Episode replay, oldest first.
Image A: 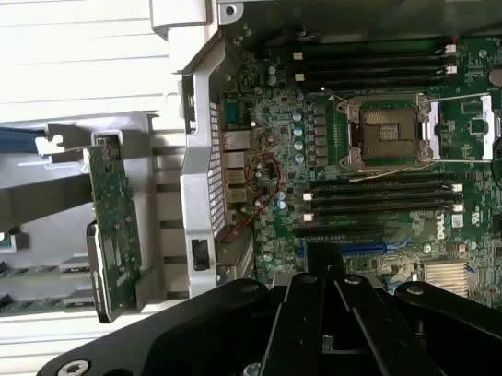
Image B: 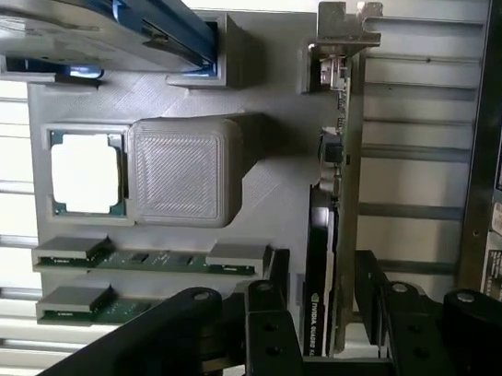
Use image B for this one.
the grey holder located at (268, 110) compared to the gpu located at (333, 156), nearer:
The gpu.
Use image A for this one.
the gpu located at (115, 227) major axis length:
161 mm.
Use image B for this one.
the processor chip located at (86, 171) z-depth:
226 mm.
